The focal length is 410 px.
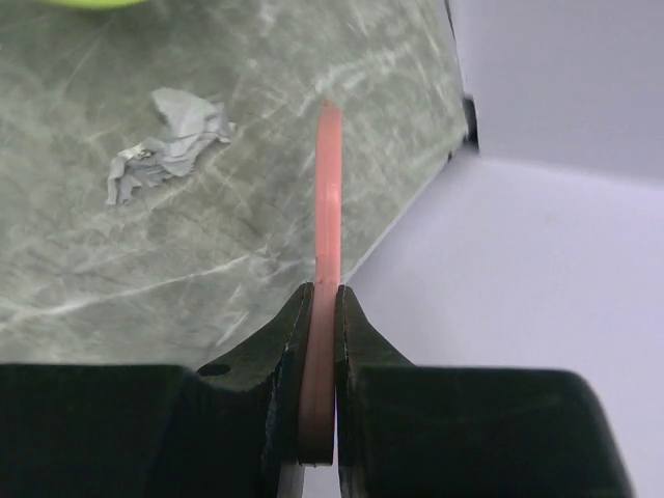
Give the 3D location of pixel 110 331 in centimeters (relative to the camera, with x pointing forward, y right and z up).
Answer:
(24.7, -14.0, -5.2)

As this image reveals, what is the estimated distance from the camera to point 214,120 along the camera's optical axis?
9.18 inches

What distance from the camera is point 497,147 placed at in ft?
1.432

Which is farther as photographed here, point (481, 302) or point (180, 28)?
point (481, 302)

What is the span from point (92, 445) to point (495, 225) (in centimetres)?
39.7

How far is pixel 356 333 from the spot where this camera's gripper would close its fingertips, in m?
0.054

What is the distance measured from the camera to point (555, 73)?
1.100 feet

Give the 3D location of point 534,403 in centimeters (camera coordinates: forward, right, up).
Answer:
(3.1, 1.5, -1.2)

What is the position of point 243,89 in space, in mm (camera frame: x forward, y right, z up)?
(256, -61, 99)

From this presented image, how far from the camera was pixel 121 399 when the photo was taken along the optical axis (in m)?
0.032

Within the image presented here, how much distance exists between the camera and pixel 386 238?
0.418 metres

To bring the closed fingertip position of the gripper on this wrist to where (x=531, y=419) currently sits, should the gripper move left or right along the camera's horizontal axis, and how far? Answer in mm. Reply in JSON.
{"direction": "right", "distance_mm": 20}

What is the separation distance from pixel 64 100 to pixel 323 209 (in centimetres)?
15.0

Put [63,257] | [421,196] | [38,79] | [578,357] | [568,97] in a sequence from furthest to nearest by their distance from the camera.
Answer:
[421,196]
[568,97]
[578,357]
[63,257]
[38,79]

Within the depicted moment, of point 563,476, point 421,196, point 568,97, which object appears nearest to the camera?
point 563,476

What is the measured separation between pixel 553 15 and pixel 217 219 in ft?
0.952

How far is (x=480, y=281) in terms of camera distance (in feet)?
1.172

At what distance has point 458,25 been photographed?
0.364 metres

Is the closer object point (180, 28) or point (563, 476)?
point (563, 476)

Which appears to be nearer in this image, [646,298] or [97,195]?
[97,195]

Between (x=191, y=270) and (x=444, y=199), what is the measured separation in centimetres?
27.5

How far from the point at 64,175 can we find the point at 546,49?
1.156 feet

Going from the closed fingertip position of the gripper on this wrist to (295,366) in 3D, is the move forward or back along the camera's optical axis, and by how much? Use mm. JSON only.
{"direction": "back", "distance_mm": 70}

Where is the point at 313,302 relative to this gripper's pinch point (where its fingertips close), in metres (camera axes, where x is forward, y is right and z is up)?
(-0.027, -0.002, 0.002)

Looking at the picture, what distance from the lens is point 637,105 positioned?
30.8cm

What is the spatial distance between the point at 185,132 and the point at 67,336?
0.443ft

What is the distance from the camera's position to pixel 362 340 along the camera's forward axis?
0.092 m
